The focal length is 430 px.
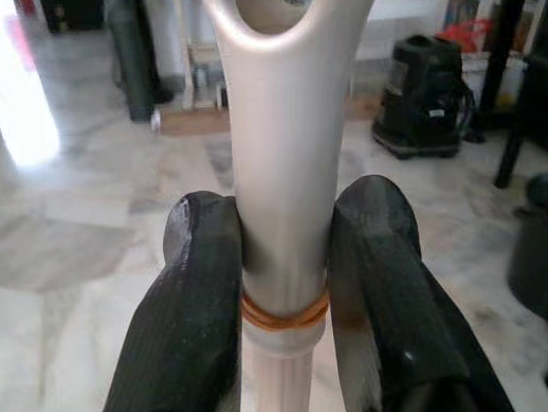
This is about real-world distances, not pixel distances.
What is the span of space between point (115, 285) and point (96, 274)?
0.256 feet

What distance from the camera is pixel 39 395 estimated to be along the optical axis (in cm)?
90.4

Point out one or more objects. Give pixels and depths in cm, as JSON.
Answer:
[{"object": "broom handle", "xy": [279, 147], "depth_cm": 7.8}]

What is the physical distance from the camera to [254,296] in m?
0.096

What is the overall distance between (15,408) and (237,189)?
1041 millimetres

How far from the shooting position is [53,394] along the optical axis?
906 millimetres

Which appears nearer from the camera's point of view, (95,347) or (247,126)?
(247,126)

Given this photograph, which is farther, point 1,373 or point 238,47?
point 1,373

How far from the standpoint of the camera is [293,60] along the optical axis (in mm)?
66

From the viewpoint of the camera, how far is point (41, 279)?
1169 millimetres

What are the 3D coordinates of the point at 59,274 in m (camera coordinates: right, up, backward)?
(-0.598, -0.192, -1.184)

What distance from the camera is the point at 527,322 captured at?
104.8 centimetres

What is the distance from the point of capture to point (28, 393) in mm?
908

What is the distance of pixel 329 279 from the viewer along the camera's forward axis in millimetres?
102

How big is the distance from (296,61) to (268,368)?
0.087 meters

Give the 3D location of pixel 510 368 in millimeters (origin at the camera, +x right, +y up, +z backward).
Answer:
(501, -343, -957)

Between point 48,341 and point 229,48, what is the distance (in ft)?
3.703

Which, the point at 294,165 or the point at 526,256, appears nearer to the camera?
the point at 294,165
